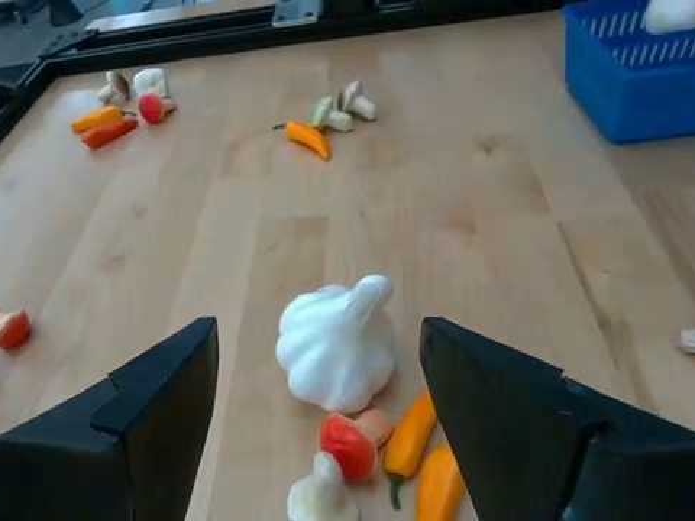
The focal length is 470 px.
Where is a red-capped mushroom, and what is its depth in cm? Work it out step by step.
Location: (354, 439)
Edges: (320, 445), (378, 445)
Size in pixels = 378 − 320 = 58 px
Actual size ≈ 2.4 cm
Depth = focal length × actual size ÷ size in pixels = 470 × 2.4 ÷ 58 = 19.4 cm
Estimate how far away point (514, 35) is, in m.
0.442
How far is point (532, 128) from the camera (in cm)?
34.7
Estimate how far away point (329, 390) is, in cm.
21.0
